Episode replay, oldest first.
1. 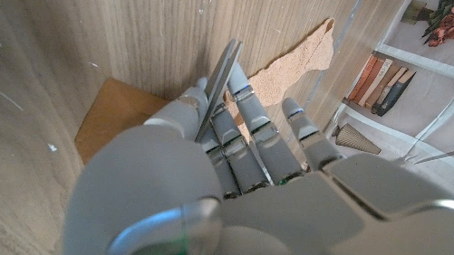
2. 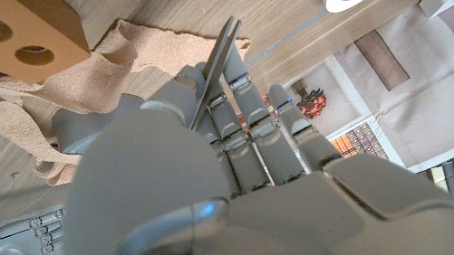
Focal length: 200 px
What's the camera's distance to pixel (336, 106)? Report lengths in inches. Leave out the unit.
22.0
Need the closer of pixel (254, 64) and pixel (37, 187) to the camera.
pixel (254, 64)
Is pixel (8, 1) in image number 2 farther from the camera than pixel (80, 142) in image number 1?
nope
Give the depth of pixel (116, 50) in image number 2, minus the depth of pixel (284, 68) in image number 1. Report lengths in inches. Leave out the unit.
-2.4
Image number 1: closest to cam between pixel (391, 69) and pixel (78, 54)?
pixel (78, 54)
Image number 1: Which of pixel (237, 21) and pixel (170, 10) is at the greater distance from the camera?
pixel (237, 21)
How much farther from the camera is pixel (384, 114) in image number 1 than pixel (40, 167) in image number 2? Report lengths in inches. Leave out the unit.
7.6
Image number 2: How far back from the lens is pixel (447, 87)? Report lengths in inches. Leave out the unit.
17.6
